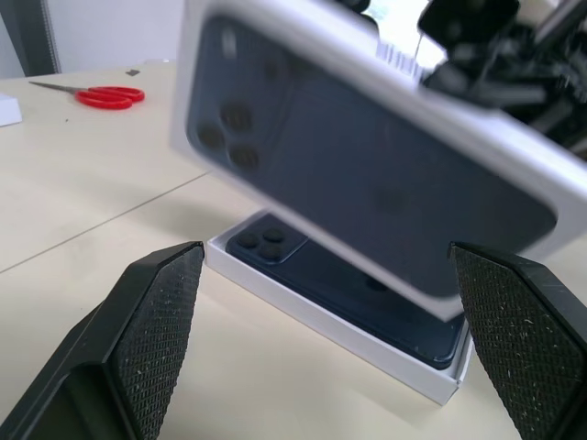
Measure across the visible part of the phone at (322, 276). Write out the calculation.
Physical size ≈ 14.5 cm
Endpoints: (238, 232), (457, 346)
Apparent size = √((457 − 238)² + (346 − 232)²) = 247 px
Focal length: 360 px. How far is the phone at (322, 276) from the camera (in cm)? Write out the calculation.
Distance = focal length × physical size ÷ apparent size = 360 × 14.5 ÷ 247 = 21.1 cm
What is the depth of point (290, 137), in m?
0.149
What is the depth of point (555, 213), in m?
0.124
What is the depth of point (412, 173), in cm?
13.5
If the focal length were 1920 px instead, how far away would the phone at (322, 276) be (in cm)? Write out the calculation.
Distance = focal length × physical size ÷ apparent size = 1920 × 14.5 ÷ 247 = 112.7 cm
